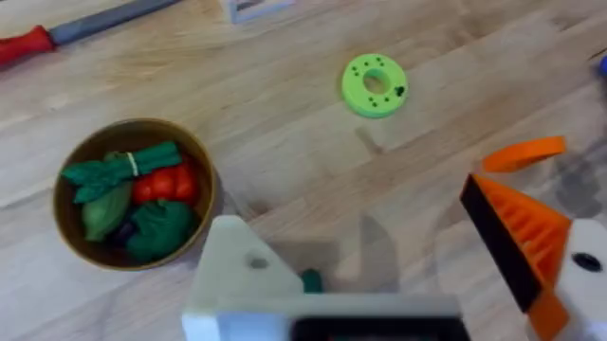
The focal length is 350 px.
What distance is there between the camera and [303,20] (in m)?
0.494

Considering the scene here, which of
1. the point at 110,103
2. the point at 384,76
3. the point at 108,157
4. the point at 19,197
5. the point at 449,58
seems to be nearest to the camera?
the point at 108,157

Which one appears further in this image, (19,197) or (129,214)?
(19,197)

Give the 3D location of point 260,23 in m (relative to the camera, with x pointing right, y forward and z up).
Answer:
(-0.057, 0.484, 0.212)

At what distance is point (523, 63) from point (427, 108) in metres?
0.181

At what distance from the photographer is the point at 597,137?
19.66 inches

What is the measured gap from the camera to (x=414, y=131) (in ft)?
1.527

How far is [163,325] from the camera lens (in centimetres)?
36.3

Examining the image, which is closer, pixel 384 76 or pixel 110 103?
pixel 110 103

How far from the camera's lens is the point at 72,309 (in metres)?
0.356

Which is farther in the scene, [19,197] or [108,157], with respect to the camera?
[19,197]

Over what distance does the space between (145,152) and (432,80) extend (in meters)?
0.388

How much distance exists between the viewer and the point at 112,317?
0.359 metres

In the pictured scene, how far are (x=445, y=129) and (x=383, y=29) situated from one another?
0.563 ft

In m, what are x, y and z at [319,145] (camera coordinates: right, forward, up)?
(0.023, 0.443, 0.037)

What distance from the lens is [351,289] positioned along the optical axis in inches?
15.68

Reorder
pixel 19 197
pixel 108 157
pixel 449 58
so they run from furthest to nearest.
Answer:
pixel 449 58, pixel 19 197, pixel 108 157

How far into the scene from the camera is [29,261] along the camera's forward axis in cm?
36.4

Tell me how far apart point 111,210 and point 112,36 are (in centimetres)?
26.5

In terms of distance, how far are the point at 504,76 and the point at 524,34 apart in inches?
3.55

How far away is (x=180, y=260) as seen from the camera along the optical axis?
1.258 ft

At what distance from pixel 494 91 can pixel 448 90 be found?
0.235 feet

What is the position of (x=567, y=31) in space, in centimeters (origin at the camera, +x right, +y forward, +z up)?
(42.2, 54.6, 22.5)
